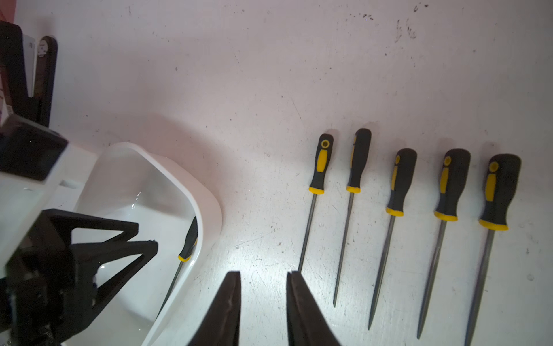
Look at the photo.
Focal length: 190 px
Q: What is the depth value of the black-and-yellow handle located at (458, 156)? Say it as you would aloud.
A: seven inches
